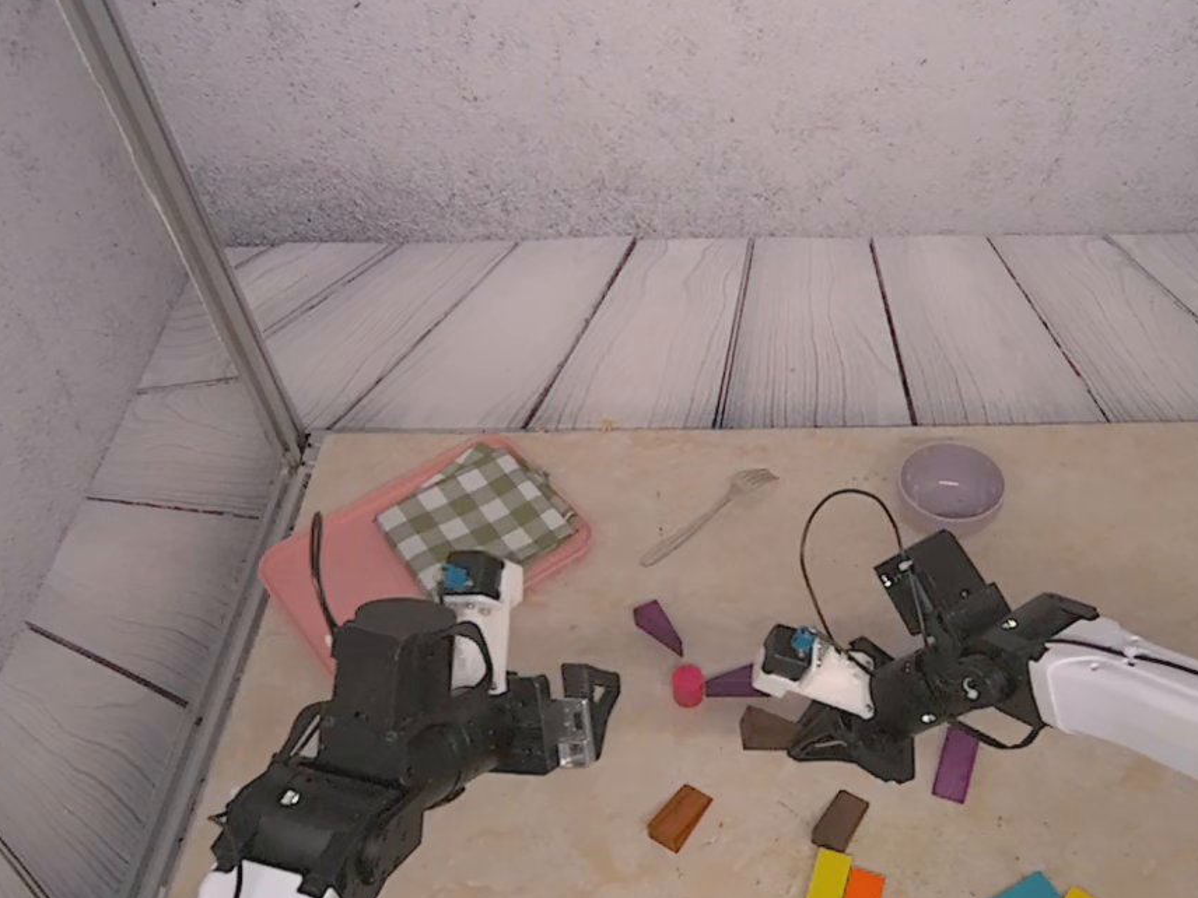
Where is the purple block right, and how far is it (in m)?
(955, 775), 0.949 m
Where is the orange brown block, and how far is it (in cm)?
(675, 825), 91.1 cm
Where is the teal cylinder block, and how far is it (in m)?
(1036, 895), 0.886 m
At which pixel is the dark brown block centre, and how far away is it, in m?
(843, 813), 0.929 m
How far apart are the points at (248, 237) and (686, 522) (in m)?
0.534
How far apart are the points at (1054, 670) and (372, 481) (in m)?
0.845
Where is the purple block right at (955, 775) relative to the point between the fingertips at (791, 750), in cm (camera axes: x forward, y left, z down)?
8.7, -15.2, 4.2
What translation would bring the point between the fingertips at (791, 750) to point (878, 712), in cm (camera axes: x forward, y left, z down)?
-8.0, -6.0, -4.6
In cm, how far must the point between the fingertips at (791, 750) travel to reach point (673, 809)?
13.4
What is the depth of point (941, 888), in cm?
89.0
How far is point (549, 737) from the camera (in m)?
0.676
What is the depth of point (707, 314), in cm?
115.4
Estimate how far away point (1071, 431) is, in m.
1.249
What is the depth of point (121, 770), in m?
0.937
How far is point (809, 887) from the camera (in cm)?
88.0
